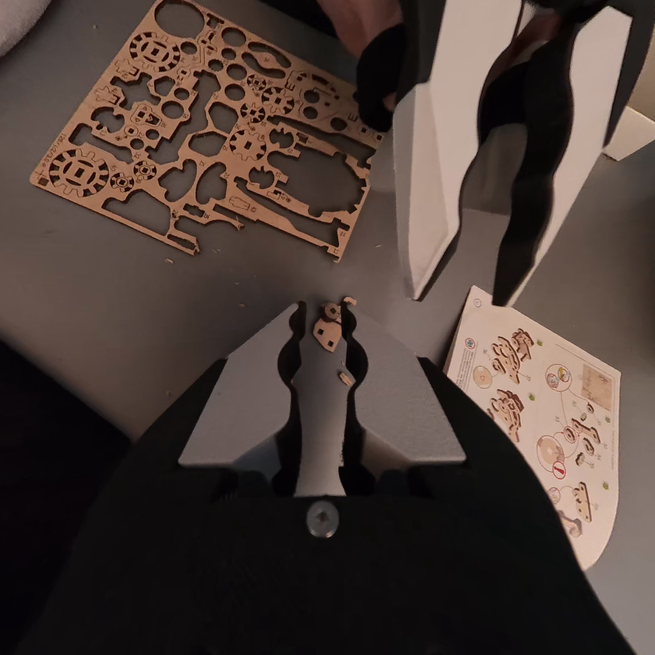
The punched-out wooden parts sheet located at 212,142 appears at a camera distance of 0.182 m.
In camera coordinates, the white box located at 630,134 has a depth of 0.225 m.
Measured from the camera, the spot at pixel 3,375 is 0.130 m away.
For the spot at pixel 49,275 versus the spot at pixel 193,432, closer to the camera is the spot at pixel 193,432.
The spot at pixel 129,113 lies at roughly 0.171 m from the camera.
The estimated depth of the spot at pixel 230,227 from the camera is 0.177 m.
